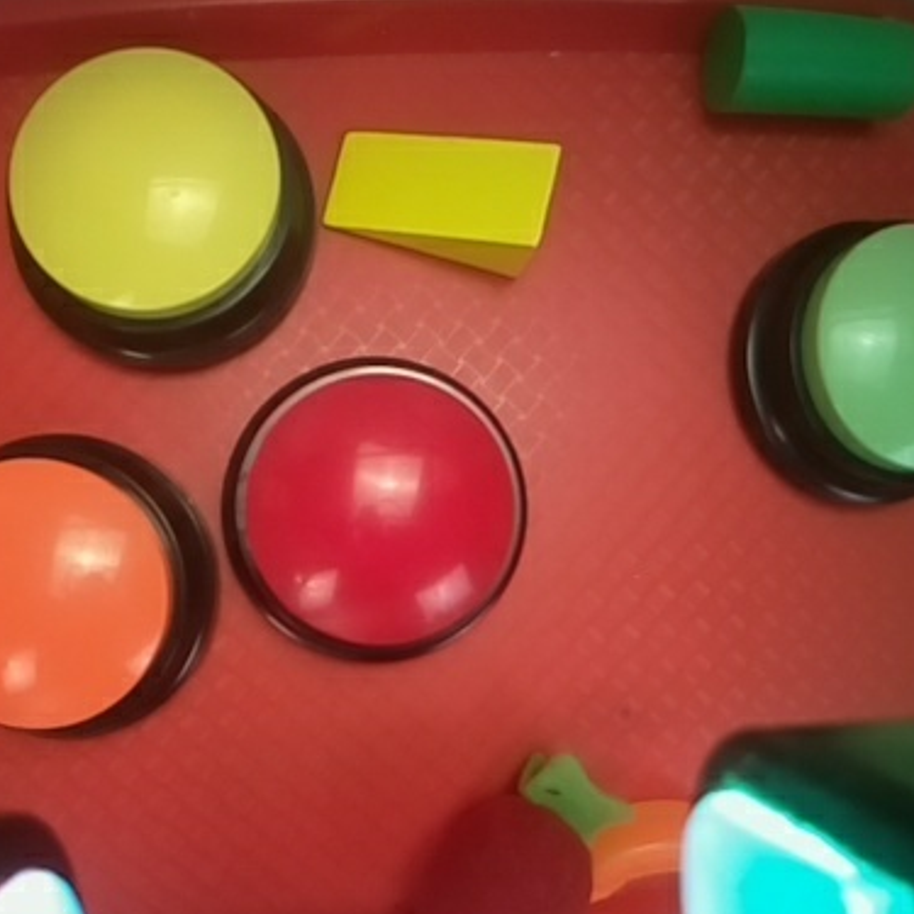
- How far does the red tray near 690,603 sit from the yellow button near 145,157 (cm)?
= 20.0
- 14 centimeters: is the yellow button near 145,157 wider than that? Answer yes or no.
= no
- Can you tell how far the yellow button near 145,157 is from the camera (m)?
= 0.199
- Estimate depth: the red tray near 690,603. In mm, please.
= 249
